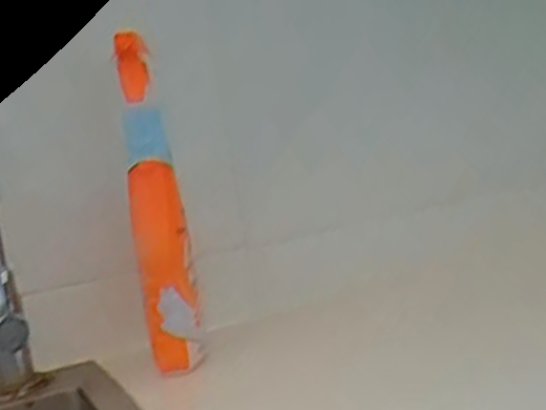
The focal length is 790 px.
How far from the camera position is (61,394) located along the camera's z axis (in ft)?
2.04

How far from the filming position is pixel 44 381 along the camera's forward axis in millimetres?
648

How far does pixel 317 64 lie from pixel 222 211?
201mm

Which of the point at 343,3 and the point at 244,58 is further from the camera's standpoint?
the point at 244,58

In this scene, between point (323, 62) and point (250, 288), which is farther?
point (250, 288)

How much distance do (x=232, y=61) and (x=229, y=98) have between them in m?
0.04

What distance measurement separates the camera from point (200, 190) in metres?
0.79

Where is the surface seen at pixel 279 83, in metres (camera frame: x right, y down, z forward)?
(0.006, -0.105, 0.690)

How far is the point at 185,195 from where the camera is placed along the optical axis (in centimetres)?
80.1

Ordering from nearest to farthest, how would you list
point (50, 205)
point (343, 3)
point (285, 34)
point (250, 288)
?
point (343, 3) → point (285, 34) → point (250, 288) → point (50, 205)

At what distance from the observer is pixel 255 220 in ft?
2.50

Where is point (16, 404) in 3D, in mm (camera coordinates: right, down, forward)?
(-193, 150, 611)

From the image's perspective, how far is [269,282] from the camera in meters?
0.78

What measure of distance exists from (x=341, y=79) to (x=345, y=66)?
0.01m

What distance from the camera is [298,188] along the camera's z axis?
0.71m

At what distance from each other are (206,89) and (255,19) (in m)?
0.10

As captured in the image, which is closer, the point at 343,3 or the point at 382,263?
the point at 343,3

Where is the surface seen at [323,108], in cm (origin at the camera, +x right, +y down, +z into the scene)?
(4.2, -8.0, 65.9)

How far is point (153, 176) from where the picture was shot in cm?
63.7

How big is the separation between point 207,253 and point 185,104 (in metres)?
0.15

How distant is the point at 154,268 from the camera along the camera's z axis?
62.1cm

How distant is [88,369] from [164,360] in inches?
3.31

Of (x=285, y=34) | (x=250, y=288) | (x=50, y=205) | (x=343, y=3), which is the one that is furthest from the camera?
(x=50, y=205)
